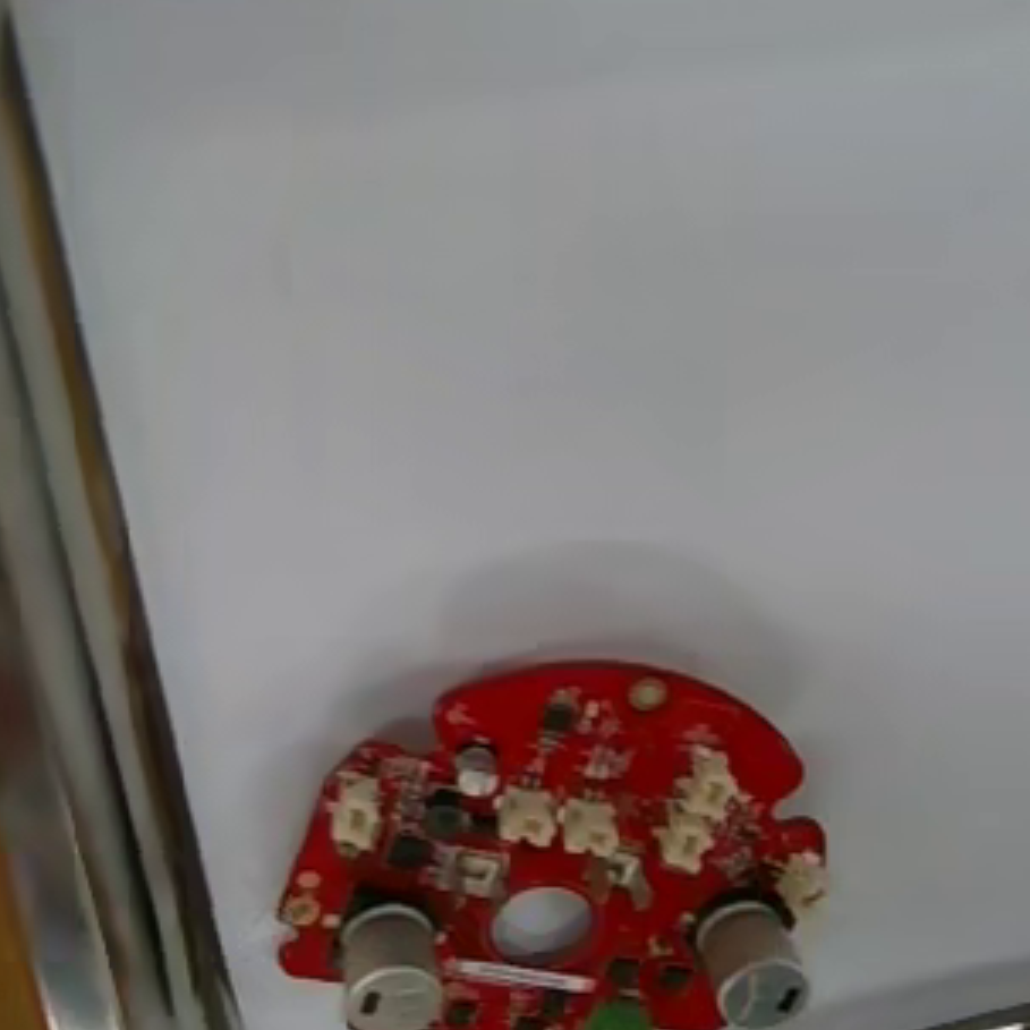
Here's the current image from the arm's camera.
1. Please report the distance between the lens and the red circuit board. Round it.
0.22 m
2. narrower than 0.03 m, the silver cylinder at pixel <752, 970>? True or false?
true
3. What's the as-the-crow-flies distance from the red circuit board at pixel <650, 803> to the silver cylinder at pixel <752, 970>? Round it.
0.03 m
